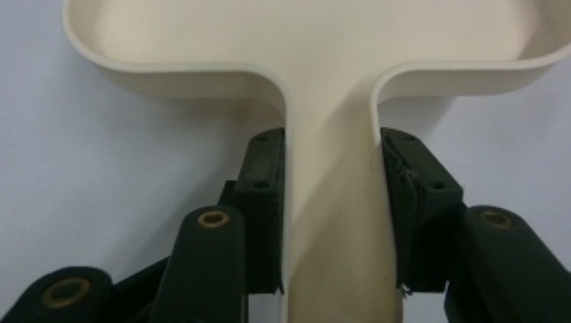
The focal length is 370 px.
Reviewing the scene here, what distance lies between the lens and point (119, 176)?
155 mm

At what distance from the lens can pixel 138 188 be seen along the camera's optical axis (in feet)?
0.504

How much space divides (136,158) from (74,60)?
56 millimetres

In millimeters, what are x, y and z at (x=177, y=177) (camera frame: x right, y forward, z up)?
(-44, 155, -7)

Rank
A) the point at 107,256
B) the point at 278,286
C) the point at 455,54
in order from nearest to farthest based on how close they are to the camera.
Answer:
the point at 278,286 < the point at 455,54 < the point at 107,256

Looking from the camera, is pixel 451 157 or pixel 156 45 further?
pixel 451 157

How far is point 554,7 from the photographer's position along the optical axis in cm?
11.4

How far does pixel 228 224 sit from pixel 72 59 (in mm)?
144

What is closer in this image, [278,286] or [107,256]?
[278,286]

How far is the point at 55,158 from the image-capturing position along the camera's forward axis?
0.512ft

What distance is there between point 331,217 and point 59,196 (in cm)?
11.7

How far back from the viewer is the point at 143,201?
0.152 meters

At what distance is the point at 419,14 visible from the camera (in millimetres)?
128

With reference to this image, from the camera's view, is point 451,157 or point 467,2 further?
point 451,157

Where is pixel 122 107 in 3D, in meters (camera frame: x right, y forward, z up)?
(-0.071, 0.163, 0.024)

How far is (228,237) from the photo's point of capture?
0.064 m

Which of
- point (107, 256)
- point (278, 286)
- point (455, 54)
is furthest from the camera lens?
point (107, 256)

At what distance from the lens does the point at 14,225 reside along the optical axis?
0.149 metres

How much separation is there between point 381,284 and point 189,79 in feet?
0.233

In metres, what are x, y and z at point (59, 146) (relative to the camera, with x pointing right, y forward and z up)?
(-0.095, 0.158, 0.006)

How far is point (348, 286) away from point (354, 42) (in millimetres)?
79

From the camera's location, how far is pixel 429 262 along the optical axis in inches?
2.87

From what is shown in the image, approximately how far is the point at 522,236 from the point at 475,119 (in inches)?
4.57
